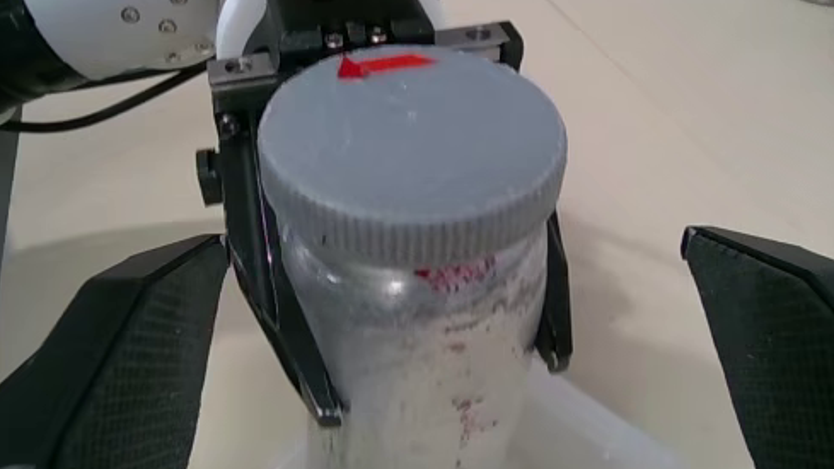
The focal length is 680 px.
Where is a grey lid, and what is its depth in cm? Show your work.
Pixel: (430, 164)
Edge pixels: (261, 156), (565, 156)
Apparent size = 565 - 261 = 304 px
Real size ≈ 4.5 cm
Depth = focal length · real size / apparent size = 680 · 4.5 / 304 = 10.1 cm
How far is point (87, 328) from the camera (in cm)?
7.0
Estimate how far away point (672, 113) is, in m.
0.438
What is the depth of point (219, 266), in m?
0.098
